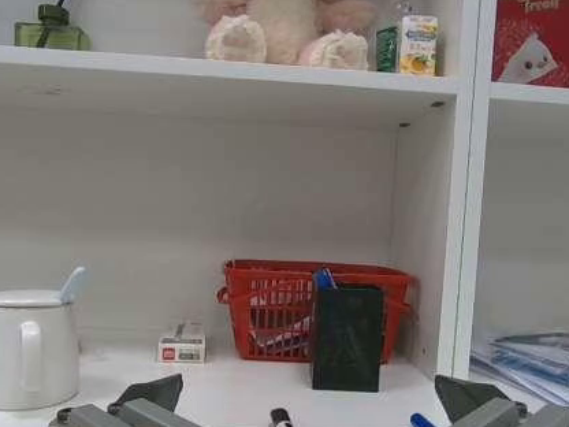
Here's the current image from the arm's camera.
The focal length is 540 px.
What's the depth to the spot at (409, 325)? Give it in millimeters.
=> 696 mm from the camera.
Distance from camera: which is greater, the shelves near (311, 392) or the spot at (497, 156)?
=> It would be the spot at (497, 156).
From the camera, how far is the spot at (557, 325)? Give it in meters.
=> Roughly 0.834 m.
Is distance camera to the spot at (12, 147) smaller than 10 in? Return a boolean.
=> False
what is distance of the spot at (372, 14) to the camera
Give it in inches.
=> It's 28.4 in away.
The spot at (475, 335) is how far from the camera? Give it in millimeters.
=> It's roughly 685 mm from the lens.
